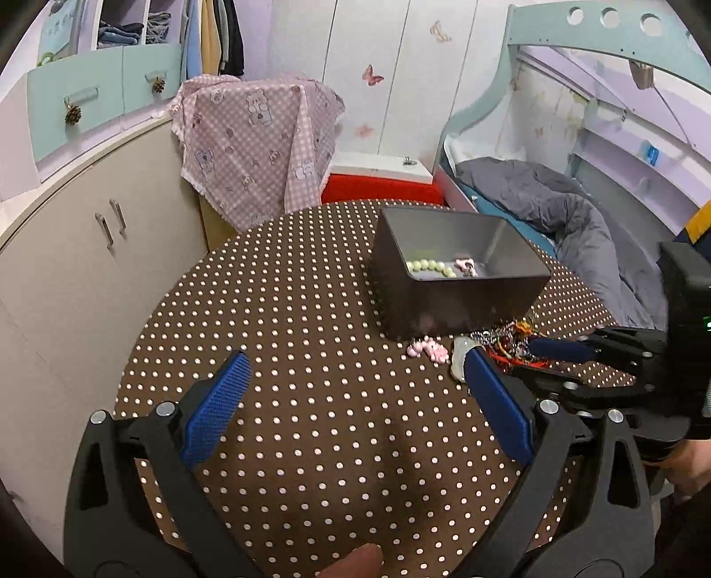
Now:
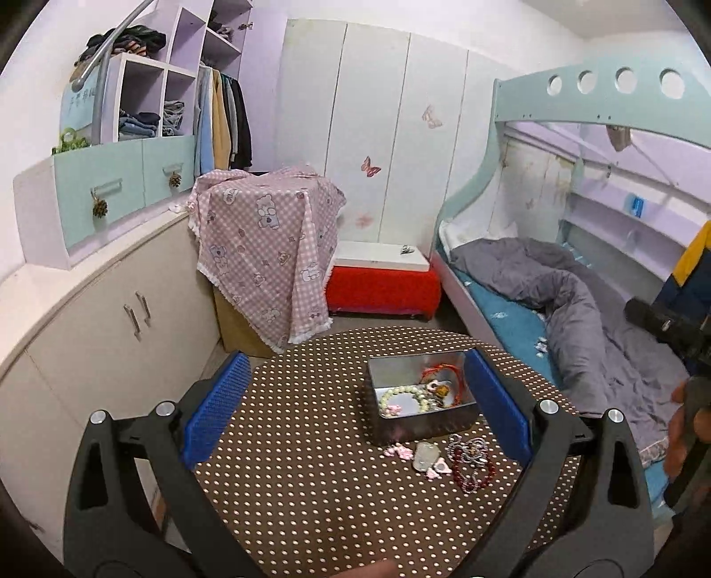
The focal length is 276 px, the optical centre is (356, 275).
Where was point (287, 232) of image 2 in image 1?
[280, 127]
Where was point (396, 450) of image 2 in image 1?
[424, 347]
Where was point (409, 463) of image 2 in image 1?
[444, 368]
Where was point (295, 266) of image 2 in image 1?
[288, 165]
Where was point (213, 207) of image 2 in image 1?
[199, 109]
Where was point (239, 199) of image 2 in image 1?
[227, 98]
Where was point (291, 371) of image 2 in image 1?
[273, 241]
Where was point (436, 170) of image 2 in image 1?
[442, 84]
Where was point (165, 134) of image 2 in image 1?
[148, 42]
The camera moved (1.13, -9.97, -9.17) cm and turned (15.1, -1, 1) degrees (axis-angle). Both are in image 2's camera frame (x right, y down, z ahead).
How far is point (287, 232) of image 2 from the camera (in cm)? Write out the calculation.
Same point in image 1: (280, 127)
Lens distortion: too large to triangulate
Estimated depth ≈ 98.7 cm
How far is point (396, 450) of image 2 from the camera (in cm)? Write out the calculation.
Same point in image 1: (424, 347)
Lens distortion: too large to triangulate
Estimated depth ≈ 27.3 cm
